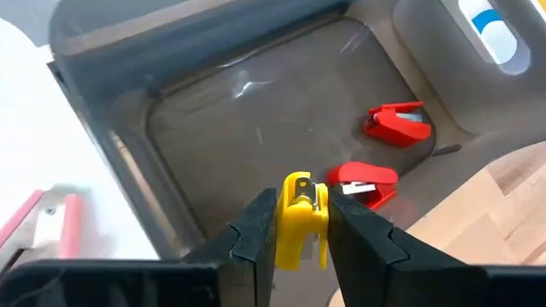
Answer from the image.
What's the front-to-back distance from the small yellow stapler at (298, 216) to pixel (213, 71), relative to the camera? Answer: around 9.2 cm
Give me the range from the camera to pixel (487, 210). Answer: around 20.5 cm
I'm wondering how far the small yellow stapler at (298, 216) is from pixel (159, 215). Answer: around 9.6 cm
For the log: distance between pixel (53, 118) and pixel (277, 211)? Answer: around 13.5 cm
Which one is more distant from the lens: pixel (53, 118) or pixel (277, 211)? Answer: pixel (53, 118)
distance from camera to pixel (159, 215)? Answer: around 15.5 cm
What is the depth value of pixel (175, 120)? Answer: around 17.0 cm
